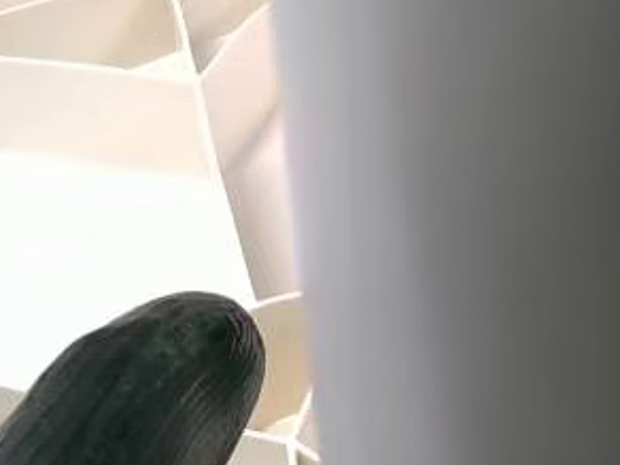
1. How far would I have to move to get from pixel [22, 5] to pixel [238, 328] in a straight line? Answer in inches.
11.9 inches
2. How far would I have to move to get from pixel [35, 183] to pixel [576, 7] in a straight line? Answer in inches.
10.1 inches
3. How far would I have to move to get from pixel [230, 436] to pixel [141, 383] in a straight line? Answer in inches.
0.5 inches
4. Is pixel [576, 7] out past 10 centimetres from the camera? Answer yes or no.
no
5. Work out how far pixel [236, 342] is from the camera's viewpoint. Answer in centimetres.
8.6 centimetres
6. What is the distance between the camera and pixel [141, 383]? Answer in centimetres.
7.4 centimetres
